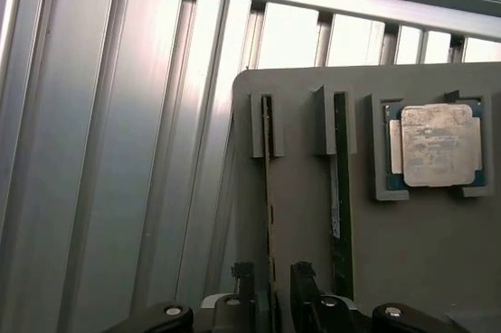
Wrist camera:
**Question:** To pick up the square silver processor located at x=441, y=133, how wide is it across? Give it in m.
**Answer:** Approximately 0.042 m.

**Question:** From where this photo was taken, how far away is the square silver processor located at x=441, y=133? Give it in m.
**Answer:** Approximately 0.186 m.

